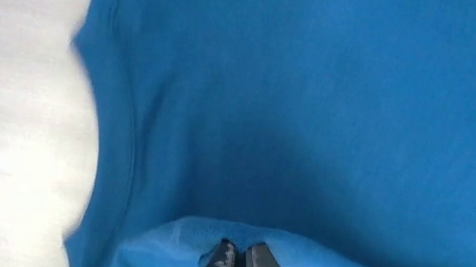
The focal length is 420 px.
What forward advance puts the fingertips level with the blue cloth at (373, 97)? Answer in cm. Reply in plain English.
The fingertips would draw even with the blue cloth at (373, 97) after a forward move of 13.2 centimetres.
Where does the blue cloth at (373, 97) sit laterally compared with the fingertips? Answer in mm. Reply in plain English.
To line the gripper up with the blue cloth at (373, 97), it needs to move 81 millimetres to the right.
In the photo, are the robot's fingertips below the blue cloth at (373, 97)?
Yes.
